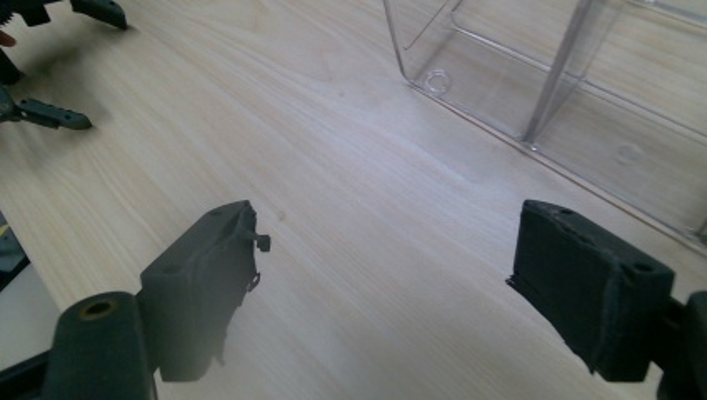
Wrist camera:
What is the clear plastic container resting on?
The clear plastic container is resting on a light wooden table.
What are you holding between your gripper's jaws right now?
I'm not holding anything; the jaws are open with only the tabletop visible between them.
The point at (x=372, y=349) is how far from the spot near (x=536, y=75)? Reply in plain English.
The real-world distance between the spot near (x=536, y=75) and the point at (x=372, y=349) is approximately 6.6 inches.
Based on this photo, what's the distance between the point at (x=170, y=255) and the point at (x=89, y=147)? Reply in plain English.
A string stretched from the point at (x=170, y=255) to the point at (x=89, y=147) would measure 11.1 inches.
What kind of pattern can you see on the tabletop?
The tabletop has a pale wood-grain pattern of fine streaks.
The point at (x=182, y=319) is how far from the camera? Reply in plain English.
The range from the camera to the point at (x=182, y=319) is 2.6 inches.
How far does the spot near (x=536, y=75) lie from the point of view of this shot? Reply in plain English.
The camera sees the spot near (x=536, y=75) at a depth of 7.7 inches.
